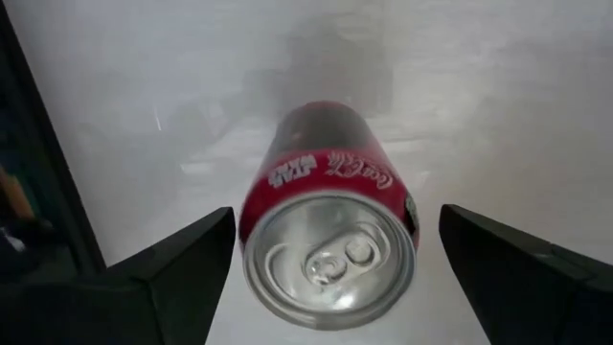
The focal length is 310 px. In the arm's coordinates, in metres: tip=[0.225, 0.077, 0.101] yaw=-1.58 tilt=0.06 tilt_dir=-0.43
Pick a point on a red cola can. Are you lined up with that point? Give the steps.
Red cola can: pixel (329, 231)
Spot straight below the gripper: (336, 226)
Gap right in the image ≈ -0.003 m
Gap up in the image ≈ 0.005 m
Image right, in the arm's axes = (cos(yaw), sin(yaw)) = (cos(-1.58), sin(-1.58)) = (-0.009, -1.000)
Image up, in the arm's axes = (-sin(yaw), cos(yaw)) = (1.000, -0.009)
Move = gap right · image right + gap up · image up = -0.003 · (-0.009, -1.000) + 0.005 · (1.000, -0.009) = (0.005, 0.003) m
New position = tip + move = (0.225, 0.077) + (0.005, 0.003) = (0.230, 0.080) m
Length of the move = √(0.005² + 0.003²) = 0.006 m
Lined up (within 0.02 m)? 0.006 < 0.02, so yes
